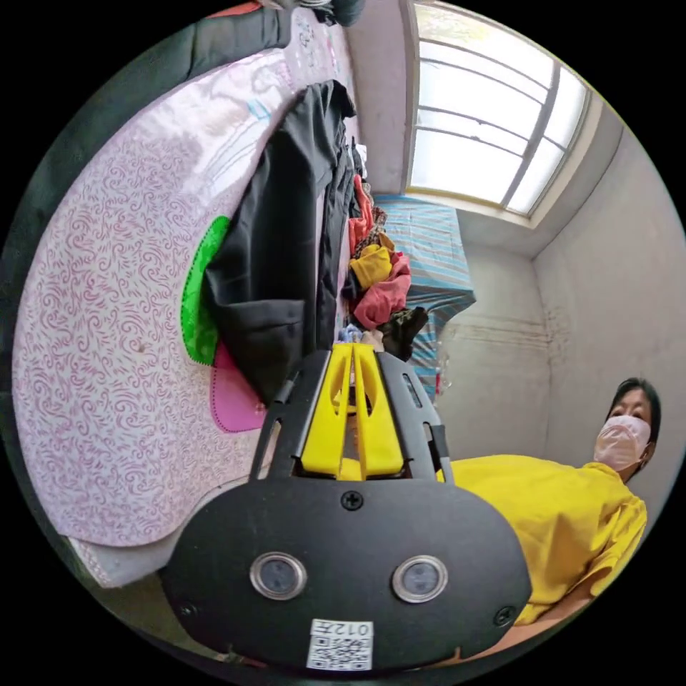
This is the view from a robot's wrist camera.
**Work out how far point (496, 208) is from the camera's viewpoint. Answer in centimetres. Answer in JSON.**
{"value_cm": 196.3}

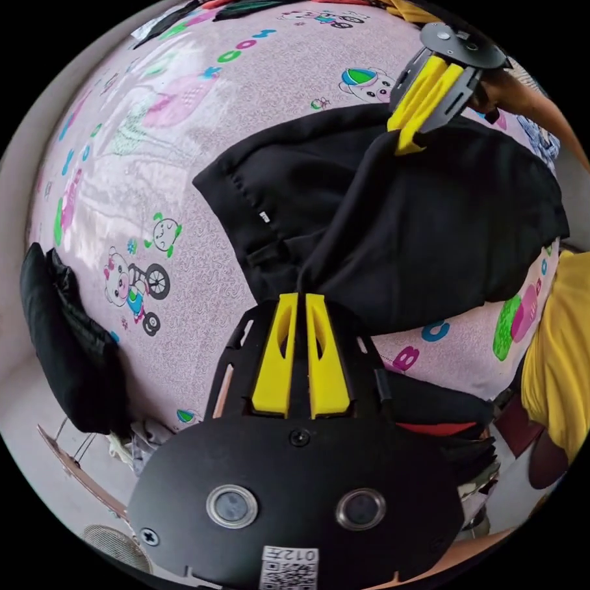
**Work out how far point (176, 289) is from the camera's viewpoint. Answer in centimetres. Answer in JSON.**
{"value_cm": 25.5}

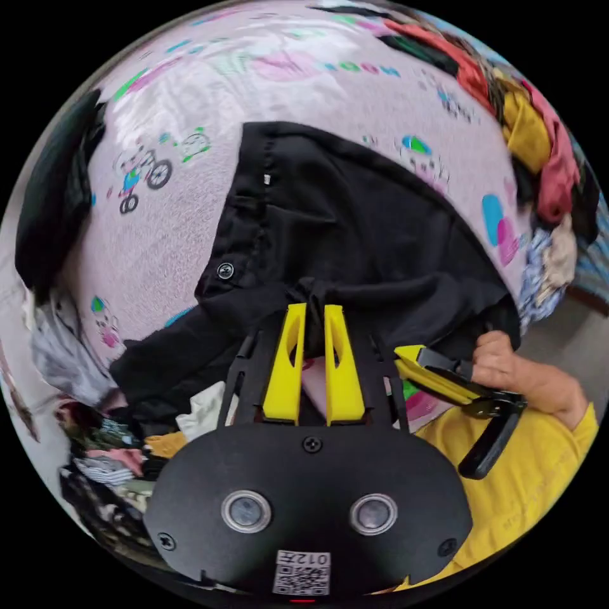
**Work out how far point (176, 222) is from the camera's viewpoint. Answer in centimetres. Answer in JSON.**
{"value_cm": 22.0}

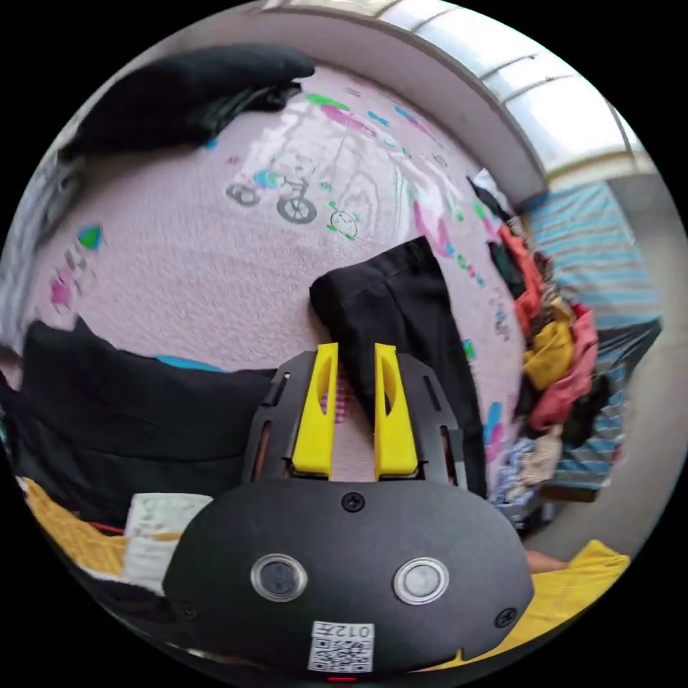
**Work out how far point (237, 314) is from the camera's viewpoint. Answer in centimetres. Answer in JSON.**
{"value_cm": 21.3}

